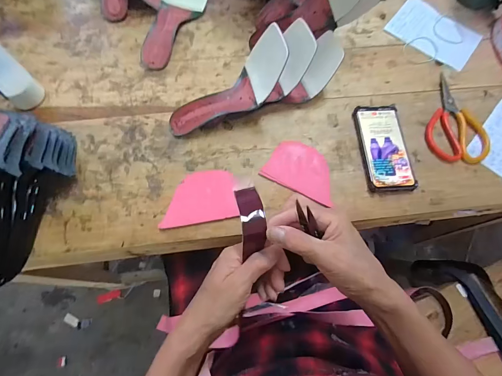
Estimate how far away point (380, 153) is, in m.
0.488
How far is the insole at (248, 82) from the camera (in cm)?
47.4
